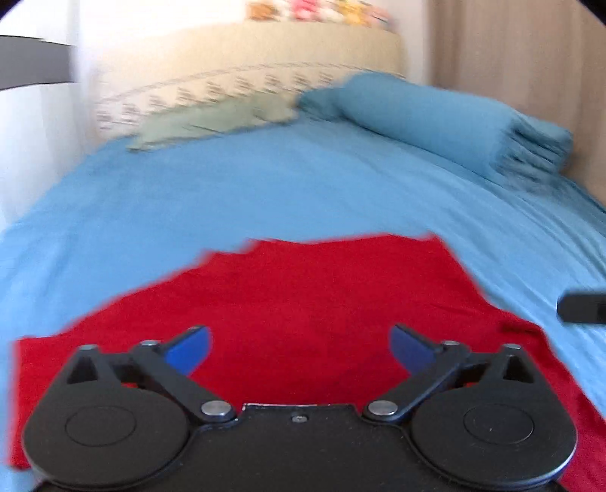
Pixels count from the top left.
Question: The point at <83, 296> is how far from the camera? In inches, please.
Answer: About 10.1 in.

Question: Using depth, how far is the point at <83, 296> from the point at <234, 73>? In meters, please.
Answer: ~1.355 m

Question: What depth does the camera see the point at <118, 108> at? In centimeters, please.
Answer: I'd estimate 110.1 cm.

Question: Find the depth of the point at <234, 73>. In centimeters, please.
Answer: Approximately 117.0 cm.

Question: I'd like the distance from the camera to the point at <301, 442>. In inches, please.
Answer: 2.0 in, roughly.

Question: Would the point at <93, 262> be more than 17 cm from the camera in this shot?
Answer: yep

